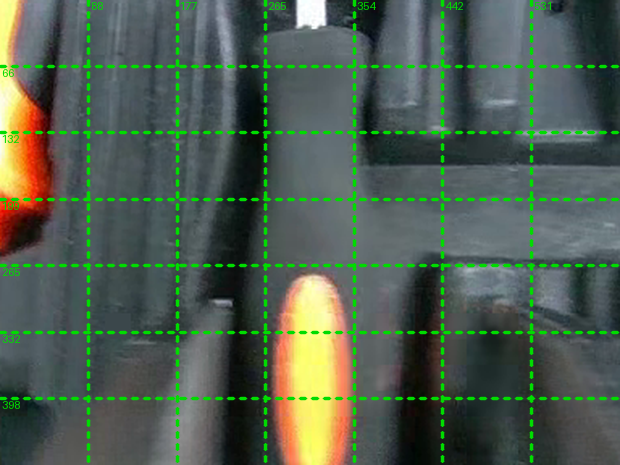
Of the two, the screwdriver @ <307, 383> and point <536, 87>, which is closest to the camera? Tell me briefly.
The screwdriver @ <307, 383>.
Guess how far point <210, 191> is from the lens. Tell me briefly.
9.7 centimeters or so.
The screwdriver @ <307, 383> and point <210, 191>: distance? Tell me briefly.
Approximately 3.2 centimeters.
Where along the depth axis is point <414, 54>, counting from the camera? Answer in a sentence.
The depth is 10.6 centimeters.
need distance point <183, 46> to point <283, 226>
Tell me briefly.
3.3 centimeters
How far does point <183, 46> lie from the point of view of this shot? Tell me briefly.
About 10.2 centimeters.
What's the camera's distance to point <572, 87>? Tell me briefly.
Around 11.0 centimeters.
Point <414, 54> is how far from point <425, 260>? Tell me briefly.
About 3.4 centimeters.
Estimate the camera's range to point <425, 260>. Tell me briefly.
Roughly 10.9 centimeters.
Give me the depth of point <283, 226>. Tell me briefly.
About 9.7 centimeters.
